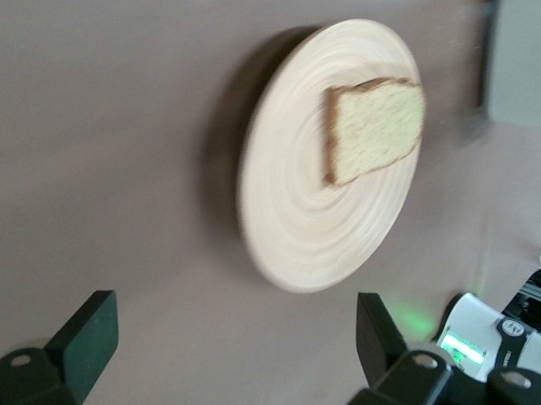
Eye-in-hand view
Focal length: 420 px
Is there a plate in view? yes
